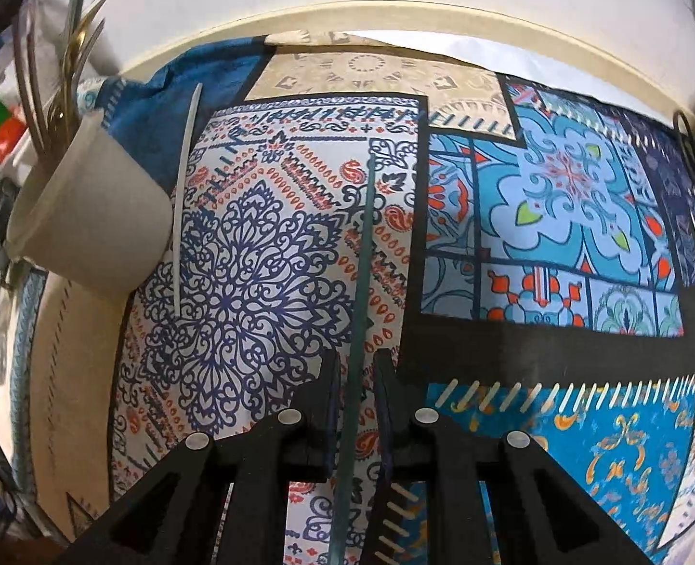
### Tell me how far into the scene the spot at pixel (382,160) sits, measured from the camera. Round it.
It's roughly 6 in from the lens.

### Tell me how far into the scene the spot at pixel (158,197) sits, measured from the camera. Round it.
It's roughly 6 in from the lens.

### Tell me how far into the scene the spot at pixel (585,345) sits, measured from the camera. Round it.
It's roughly 4 in from the lens.

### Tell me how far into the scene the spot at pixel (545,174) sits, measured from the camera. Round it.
It's roughly 6 in from the lens.

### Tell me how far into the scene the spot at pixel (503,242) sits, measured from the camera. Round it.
It's roughly 5 in from the lens.

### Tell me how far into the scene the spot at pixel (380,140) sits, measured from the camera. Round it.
It's roughly 7 in from the lens.

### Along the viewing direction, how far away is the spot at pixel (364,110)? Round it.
The spot at pixel (364,110) sits about 7 in away.

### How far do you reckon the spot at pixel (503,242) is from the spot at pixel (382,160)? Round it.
It's about 3 in.

